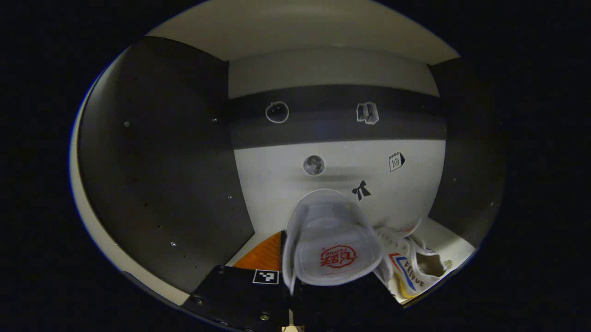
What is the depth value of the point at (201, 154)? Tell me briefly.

About 0.190 m from the camera.

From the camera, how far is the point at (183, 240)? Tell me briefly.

Somewhere near 0.128 m.

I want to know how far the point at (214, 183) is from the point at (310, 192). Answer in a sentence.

I'd say 0.179 m.

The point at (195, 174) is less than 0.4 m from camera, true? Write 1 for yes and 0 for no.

1

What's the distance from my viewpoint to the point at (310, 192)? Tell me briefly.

Somewhere near 0.287 m.

